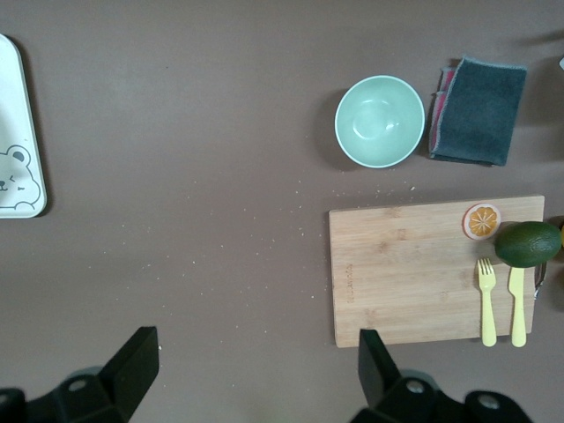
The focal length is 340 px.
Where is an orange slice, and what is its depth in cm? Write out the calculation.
Location: (482, 218)
Opposite edges: (463, 221), (500, 221)
Size in pixels = 500 − 463 = 37 px
Actual size ≈ 5.7 cm
Distance = focal length × actual size / size in pixels = 340 × 5.7 / 37 = 52.4 cm
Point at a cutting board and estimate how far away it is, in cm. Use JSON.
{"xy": [404, 259], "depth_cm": 53.6}
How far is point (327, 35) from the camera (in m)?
0.48
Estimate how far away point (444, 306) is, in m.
0.56
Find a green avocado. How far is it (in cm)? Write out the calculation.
Location: (525, 244)
Opposite edges: (527, 221), (527, 267)
Size in pixels = 267 − 221 = 46 px
Actual size ≈ 6.6 cm
Distance = focal length × actual size / size in pixels = 340 × 6.6 / 46 = 48.8 cm
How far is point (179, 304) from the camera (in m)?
0.57
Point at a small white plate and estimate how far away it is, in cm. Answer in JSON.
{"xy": [22, 185], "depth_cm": 52.6}
